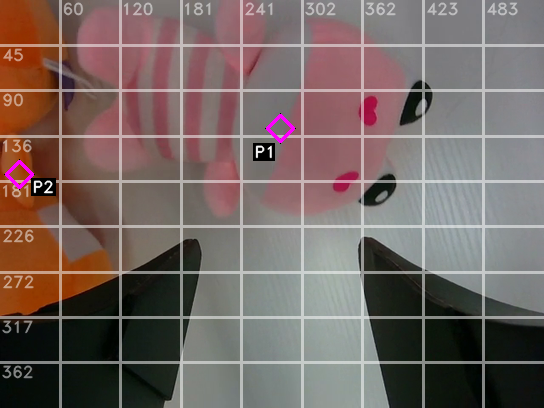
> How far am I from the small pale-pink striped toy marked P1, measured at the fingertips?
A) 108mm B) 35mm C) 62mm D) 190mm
C)
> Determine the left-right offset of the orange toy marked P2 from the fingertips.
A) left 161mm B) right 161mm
A)
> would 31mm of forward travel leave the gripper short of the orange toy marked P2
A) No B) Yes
B)
